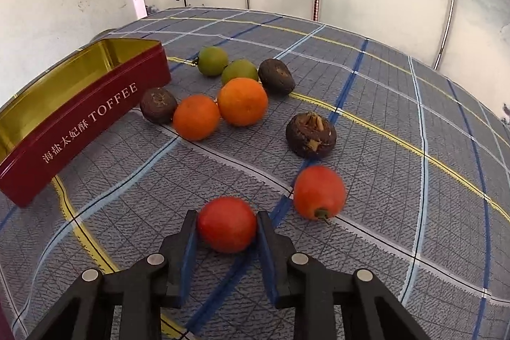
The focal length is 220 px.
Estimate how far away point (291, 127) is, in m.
0.15
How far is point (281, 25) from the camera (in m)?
0.38
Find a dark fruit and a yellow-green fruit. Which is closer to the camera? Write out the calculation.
Dark fruit: pixel (310, 134), depth ≈ 14.6 cm
Yellow-green fruit: pixel (212, 58), depth ≈ 22.5 cm
Comparison: 14.6 < 22.5
Closer to the camera: dark fruit
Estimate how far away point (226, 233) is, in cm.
10.1
